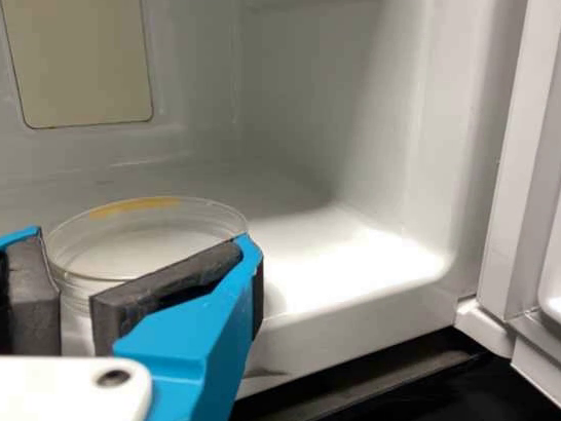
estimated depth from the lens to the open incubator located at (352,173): 303 millimeters
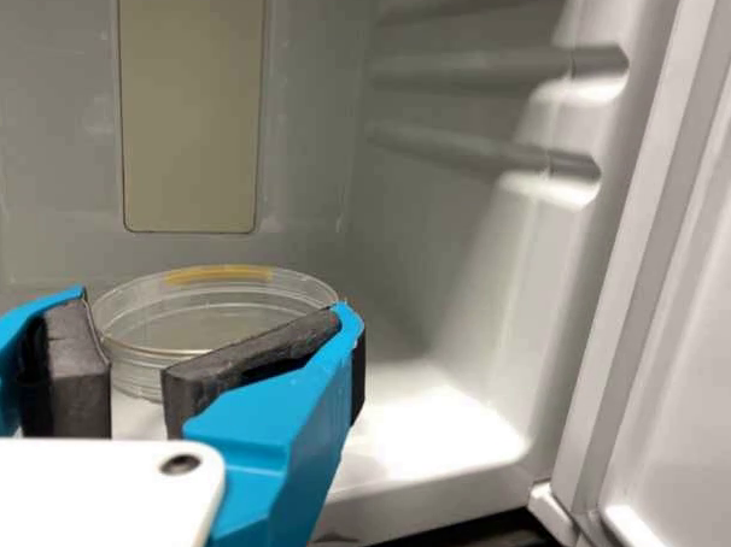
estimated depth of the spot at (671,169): 206 millimeters
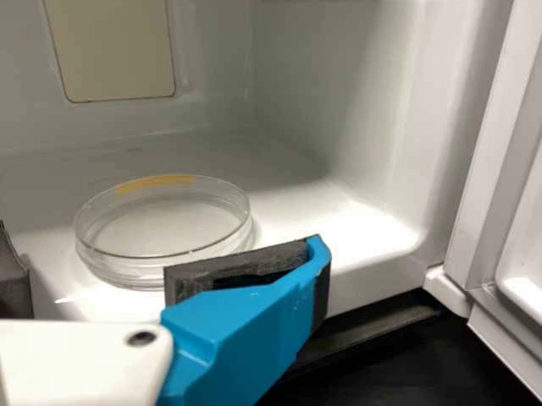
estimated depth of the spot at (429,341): 252 millimeters
